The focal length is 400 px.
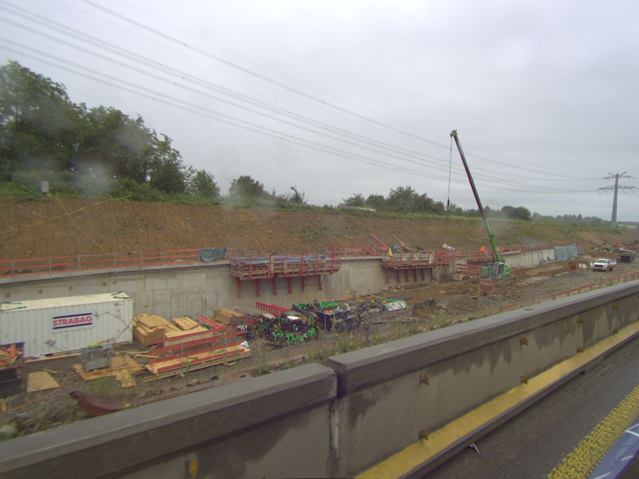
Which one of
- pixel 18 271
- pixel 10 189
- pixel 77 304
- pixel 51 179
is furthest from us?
pixel 51 179

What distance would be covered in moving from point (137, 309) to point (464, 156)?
35.0 meters

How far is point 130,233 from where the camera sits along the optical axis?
1432 inches

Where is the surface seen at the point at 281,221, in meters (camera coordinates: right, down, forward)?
(-4.63, -2.09, 48.78)

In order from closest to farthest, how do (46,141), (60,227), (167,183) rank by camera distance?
(60,227) < (46,141) < (167,183)

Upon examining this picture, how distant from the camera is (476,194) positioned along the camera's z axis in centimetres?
4536

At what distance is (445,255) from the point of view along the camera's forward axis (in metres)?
57.7

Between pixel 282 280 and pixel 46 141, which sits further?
pixel 46 141

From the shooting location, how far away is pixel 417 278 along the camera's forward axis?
169 feet

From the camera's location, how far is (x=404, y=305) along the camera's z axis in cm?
3373

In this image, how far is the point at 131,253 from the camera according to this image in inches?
1313

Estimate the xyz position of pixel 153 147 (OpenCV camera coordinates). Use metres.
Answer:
(-24.06, -12.86, 57.42)

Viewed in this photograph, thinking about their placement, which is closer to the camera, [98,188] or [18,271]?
[18,271]

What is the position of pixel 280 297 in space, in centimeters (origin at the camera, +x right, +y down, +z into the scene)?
(-375, 539, 3830)

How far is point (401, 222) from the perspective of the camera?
64242 millimetres

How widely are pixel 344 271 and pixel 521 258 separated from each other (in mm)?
46066

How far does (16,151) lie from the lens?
138 feet

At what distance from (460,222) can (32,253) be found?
221 ft

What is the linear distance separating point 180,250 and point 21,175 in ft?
64.3

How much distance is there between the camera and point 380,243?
5385cm

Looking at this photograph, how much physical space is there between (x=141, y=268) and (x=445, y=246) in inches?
1819

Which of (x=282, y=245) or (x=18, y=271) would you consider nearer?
(x=18, y=271)

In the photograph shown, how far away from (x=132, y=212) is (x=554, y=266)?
65216 millimetres
